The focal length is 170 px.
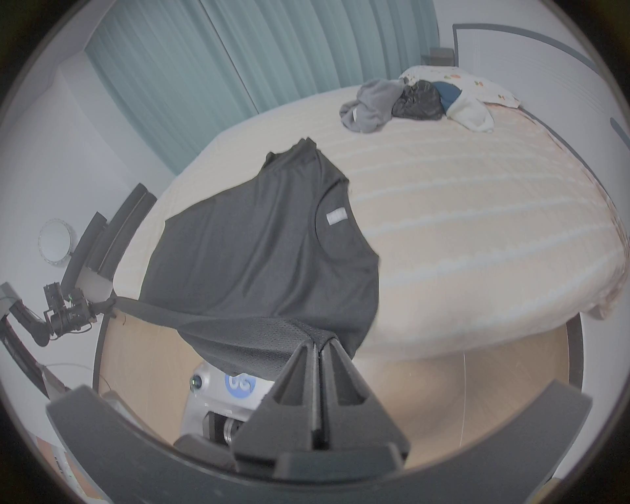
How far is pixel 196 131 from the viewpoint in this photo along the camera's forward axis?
144.2 centimetres

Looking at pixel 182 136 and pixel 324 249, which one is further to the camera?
pixel 182 136

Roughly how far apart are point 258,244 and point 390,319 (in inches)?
9.34

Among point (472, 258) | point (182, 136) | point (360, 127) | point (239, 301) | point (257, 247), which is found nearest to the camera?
point (472, 258)

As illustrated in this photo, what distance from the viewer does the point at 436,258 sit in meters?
0.187

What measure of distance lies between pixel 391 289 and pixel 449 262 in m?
0.082

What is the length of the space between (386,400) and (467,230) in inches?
20.88

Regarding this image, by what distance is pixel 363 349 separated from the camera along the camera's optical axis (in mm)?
195

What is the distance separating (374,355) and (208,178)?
780 mm

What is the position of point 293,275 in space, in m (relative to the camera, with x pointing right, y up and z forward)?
(-0.029, -0.033, 0.238)

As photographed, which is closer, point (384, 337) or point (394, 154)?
point (384, 337)

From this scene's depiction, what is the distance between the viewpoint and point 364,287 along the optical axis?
0.200 m

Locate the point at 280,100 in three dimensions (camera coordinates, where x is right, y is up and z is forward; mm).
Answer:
(-306, 1347, 1185)

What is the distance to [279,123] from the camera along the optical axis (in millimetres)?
713

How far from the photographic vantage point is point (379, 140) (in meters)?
0.366

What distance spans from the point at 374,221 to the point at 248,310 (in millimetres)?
230

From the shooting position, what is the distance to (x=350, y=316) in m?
0.189

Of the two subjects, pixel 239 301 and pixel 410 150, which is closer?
pixel 239 301

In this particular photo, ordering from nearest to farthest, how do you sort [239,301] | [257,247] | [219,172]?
1. [239,301]
2. [257,247]
3. [219,172]

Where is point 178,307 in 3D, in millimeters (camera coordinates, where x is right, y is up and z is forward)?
(-274, -112, 278)

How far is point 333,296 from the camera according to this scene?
20.5 cm

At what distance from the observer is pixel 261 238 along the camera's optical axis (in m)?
0.298

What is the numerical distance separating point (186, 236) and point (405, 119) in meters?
0.721
